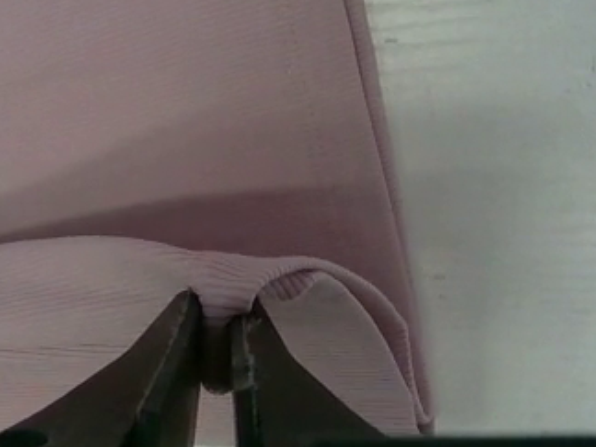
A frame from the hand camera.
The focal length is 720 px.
The spot at 447,181 is at a depth of 19.2 cm.
A string stretched from the spot at 447,181 to the spot at 80,195 would measure 11.1 cm.
In the real scene, the spot at 230,168 and the spot at 385,63 are separated by 5.2 cm, point to point.
